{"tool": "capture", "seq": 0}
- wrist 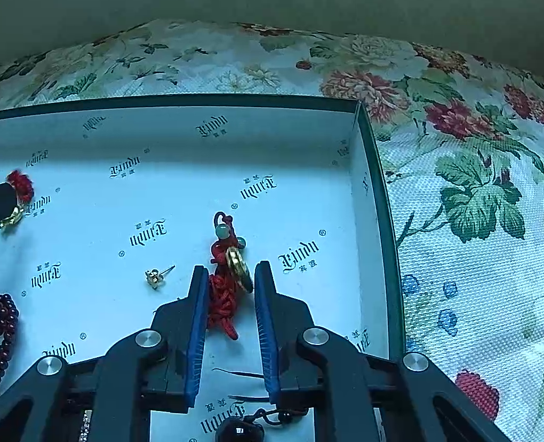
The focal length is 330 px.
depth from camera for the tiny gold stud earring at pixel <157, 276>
5.3 inches
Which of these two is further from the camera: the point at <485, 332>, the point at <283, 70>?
the point at <283, 70>
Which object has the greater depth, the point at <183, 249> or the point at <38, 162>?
the point at <38, 162>
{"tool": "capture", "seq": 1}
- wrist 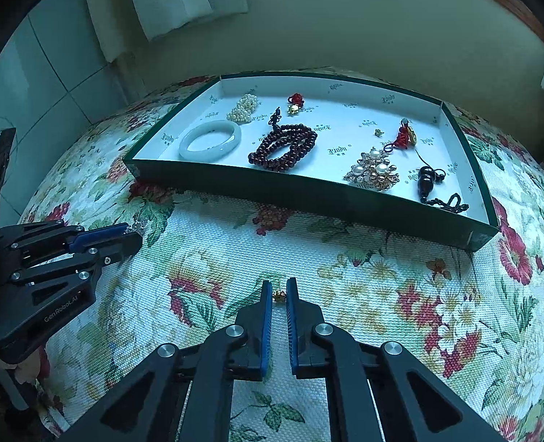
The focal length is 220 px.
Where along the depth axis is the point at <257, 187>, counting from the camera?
6.0 inches
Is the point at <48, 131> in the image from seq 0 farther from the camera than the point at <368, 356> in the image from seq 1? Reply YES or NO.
YES
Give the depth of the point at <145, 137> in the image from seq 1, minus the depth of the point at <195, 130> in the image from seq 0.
1.4 inches
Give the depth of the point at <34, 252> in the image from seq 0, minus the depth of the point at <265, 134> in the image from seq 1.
-3.2 inches
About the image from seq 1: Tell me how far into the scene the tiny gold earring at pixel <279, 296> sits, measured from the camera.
4.9 inches
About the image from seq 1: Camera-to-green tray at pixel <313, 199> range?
5.7 inches
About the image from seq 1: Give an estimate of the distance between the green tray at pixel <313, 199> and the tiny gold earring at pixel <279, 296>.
2.5 inches
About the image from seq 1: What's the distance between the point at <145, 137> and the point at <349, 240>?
8.9 inches
